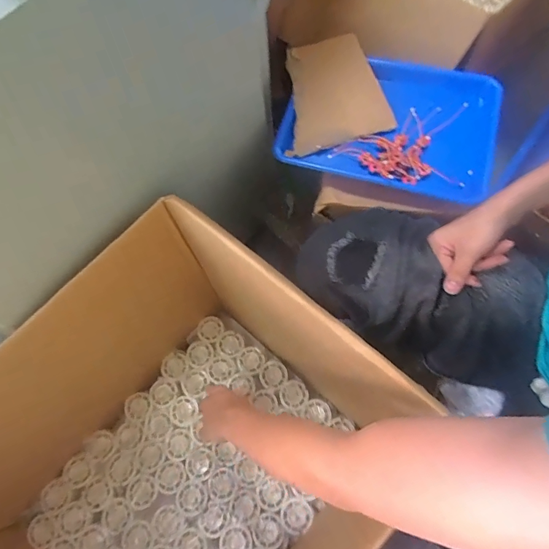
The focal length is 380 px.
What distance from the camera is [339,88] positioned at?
25.76 inches

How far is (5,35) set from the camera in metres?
0.290

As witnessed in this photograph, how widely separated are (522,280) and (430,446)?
0.334 metres

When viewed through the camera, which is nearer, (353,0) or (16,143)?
(16,143)

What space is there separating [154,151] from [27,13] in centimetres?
21.5

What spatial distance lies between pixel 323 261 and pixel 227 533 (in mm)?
505

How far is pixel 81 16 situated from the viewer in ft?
1.085

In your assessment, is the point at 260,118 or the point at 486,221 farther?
the point at 260,118

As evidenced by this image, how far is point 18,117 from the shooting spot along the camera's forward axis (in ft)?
1.125

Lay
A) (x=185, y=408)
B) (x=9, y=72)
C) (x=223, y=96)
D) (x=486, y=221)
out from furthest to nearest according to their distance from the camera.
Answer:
1. (x=185, y=408)
2. (x=223, y=96)
3. (x=486, y=221)
4. (x=9, y=72)

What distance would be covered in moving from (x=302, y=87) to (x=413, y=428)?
57.7 centimetres

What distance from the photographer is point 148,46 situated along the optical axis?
1.316 ft

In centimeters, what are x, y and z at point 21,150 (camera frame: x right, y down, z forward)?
(-24.1, -11.8, 36.6)

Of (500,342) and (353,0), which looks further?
(353,0)

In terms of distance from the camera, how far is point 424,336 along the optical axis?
20.21 inches

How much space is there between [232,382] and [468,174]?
561 millimetres

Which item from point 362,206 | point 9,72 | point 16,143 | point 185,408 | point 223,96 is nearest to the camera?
point 9,72

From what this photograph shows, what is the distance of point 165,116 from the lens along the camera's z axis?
480mm

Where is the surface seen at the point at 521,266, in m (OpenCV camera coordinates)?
(0.314, -0.011, 0.490)

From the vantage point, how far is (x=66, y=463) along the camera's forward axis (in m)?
0.718

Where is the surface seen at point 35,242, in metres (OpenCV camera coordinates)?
(-0.264, -0.035, 0.425)

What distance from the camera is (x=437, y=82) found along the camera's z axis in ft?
2.133

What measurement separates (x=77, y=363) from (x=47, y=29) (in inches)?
18.13
